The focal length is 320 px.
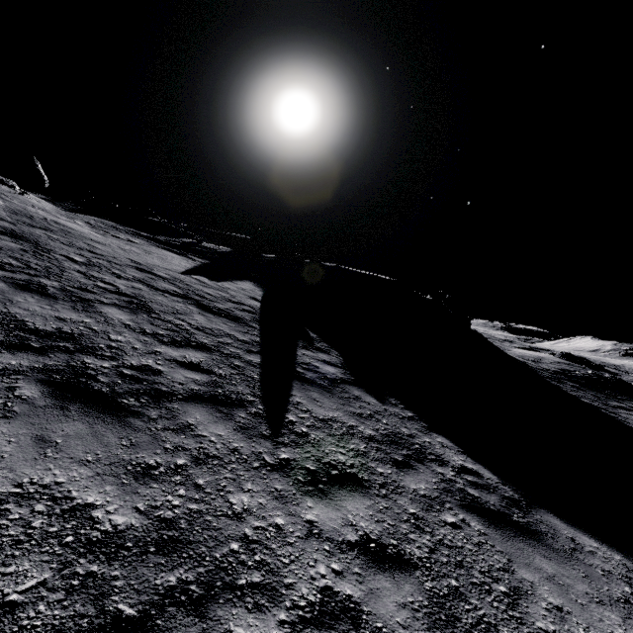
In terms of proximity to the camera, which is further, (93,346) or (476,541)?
(93,346)

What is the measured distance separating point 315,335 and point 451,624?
30.0ft

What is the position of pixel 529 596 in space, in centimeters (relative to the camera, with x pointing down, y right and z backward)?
(301, 229, -339)

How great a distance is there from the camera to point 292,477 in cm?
388

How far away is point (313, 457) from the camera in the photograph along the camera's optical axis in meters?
4.43

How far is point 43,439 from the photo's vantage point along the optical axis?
3129 millimetres

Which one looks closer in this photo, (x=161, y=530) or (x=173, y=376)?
(x=161, y=530)

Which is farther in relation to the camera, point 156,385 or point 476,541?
point 156,385

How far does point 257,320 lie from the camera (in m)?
10.7

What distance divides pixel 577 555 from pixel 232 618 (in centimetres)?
490

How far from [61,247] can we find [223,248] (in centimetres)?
2103

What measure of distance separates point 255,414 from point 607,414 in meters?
23.3

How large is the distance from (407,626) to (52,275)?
9725 mm

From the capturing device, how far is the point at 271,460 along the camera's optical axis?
4051 mm

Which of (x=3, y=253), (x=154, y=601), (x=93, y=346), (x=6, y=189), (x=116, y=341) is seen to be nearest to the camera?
(x=154, y=601)

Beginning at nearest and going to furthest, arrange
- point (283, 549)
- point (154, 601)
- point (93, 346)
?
point (154, 601) → point (283, 549) → point (93, 346)

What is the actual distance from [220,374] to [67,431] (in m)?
2.69

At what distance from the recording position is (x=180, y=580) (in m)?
2.36

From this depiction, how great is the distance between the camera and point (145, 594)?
2.20 m

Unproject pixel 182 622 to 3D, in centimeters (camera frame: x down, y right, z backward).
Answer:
(205, -90, -212)

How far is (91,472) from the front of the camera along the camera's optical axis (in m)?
2.97

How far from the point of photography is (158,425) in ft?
12.9

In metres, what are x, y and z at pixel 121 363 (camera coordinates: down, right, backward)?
(0.74, -3.09, -5.01)
